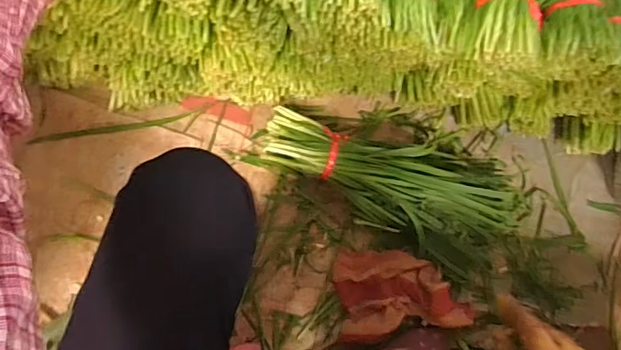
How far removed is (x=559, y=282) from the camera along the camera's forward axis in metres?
0.888

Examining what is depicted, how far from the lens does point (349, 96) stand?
0.864m

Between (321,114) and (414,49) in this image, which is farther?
(321,114)

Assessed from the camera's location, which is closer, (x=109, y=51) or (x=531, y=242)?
(x=109, y=51)

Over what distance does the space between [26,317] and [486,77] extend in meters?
0.718

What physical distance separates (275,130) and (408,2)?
0.282 meters

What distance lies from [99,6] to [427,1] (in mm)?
447

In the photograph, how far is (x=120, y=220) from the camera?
0.410 meters

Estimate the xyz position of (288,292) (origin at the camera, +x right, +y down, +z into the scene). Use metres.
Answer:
(-0.039, 0.205, 0.831)

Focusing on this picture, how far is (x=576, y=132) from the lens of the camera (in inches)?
34.22

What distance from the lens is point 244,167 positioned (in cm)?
83.1

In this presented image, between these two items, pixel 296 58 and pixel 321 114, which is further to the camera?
pixel 321 114

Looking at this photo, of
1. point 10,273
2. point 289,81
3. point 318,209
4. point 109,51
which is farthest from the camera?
point 318,209

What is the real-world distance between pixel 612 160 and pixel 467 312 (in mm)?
395

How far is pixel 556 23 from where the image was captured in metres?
0.739

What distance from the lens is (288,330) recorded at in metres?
0.826

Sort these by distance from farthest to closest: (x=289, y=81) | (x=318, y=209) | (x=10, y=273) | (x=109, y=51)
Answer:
1. (x=318, y=209)
2. (x=289, y=81)
3. (x=109, y=51)
4. (x=10, y=273)

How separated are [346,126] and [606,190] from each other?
20.36 inches

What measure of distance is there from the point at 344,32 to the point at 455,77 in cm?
22.9

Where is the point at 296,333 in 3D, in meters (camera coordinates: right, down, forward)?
(-0.025, 0.275, 0.827)

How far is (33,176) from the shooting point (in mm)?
784

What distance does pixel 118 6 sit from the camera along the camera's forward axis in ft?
1.963

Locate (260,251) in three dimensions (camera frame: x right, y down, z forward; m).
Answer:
(-0.088, 0.133, 0.830)
